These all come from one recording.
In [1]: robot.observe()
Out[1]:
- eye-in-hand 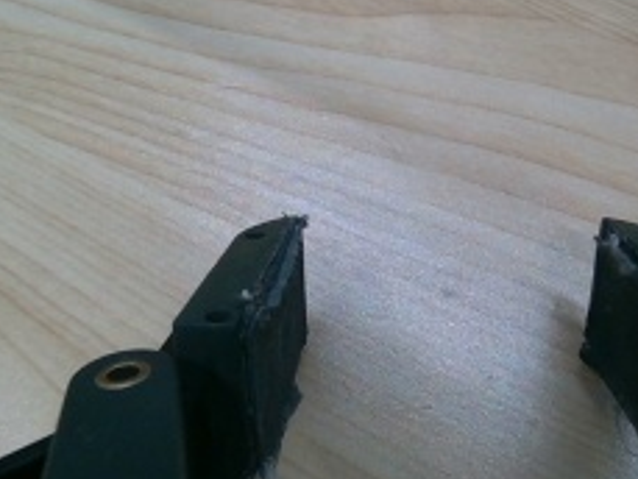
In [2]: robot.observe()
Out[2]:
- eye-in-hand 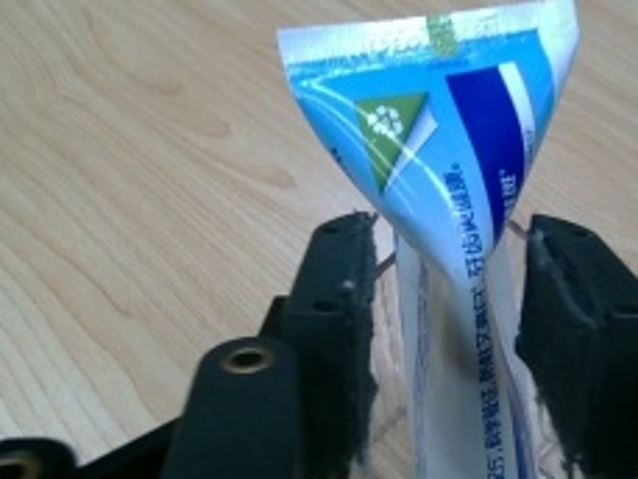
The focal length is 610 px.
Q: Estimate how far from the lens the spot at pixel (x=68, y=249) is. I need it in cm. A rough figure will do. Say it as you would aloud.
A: Twenty-nine centimetres.
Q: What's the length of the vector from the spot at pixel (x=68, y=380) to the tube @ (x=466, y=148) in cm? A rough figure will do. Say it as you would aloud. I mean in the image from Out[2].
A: Twenty-two centimetres.
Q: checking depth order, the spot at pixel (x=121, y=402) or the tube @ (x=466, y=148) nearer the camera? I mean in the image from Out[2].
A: The tube @ (x=466, y=148).
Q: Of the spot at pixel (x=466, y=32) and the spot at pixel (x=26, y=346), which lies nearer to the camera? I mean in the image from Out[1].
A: The spot at pixel (x=26, y=346).
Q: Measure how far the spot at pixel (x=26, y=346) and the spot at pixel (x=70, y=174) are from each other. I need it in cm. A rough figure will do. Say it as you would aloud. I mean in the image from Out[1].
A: Four centimetres.
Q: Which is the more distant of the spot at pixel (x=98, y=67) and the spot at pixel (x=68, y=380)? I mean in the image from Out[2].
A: The spot at pixel (x=98, y=67).
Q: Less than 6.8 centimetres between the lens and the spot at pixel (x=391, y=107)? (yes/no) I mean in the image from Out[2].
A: No.
